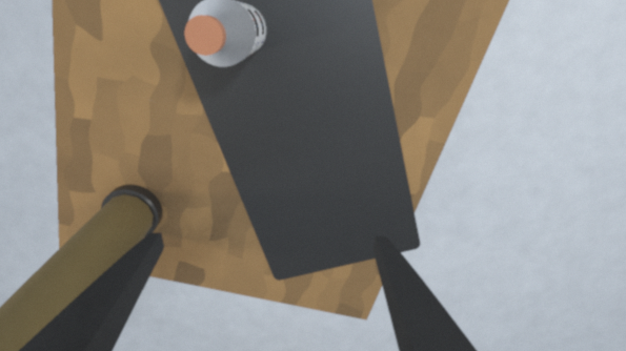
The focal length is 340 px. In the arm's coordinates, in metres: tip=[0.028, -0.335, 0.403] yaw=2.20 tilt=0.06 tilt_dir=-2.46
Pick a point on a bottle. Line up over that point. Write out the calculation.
Bottle: at (235, 26)
Spot straight below the gripper: (294, 73)
Gap right in the picture ≈ -0.048 m
Gap up in the picture ≈ 0.061 m
Picture right, in the arm's axes = (cos(yaw), sin(yaw)) = (cos(2.20), sin(2.20)) = (-0.589, 0.808)
Picture up, in the arm's axes = (-sin(yaw), cos(yaw)) = (-0.808, -0.589)
Move = gap right · picture right + gap up · picture up = -0.048 · (-0.589, 0.808) + 0.061 · (-0.808, -0.589) = (-0.021, -0.075) m
Goal = tip + move = (0.028, -0.335) + (-0.021, -0.075) = (0.007, -0.410) m
Distance to move = √((-0.021)² + (-0.075)²) = 0.078 m
Lined up before moving (within 0.02 m)? 0.078 ≥ 0.02, so no
